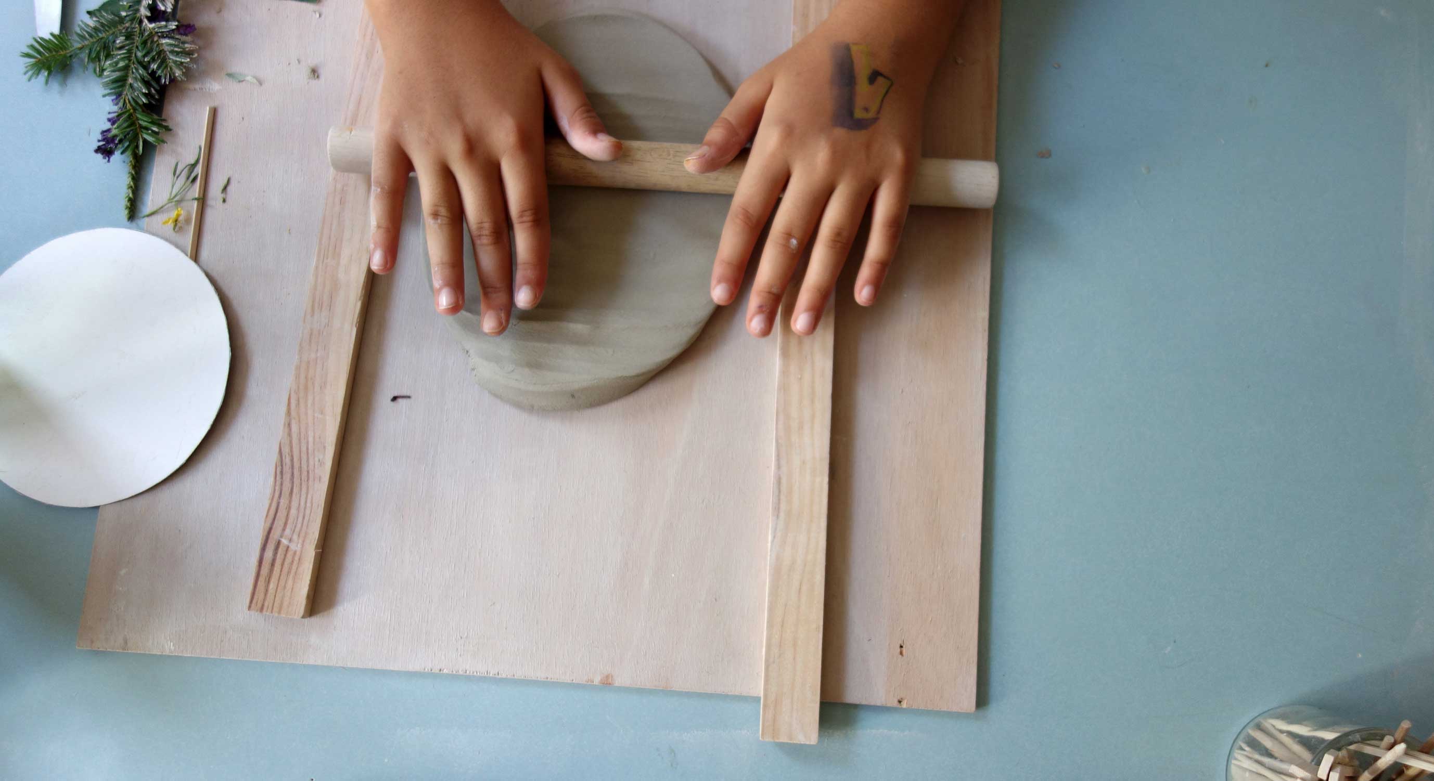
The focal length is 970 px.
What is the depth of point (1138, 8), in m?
0.46
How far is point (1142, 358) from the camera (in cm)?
43.5
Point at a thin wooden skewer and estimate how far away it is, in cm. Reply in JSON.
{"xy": [202, 185], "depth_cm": 43.8}
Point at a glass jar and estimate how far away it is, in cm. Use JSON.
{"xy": [1300, 745], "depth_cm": 40.5}
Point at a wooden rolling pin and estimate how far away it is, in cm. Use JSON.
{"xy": [678, 179], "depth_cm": 41.0}
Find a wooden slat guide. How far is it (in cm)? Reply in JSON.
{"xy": [319, 374], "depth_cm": 42.0}
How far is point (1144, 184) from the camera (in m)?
0.45
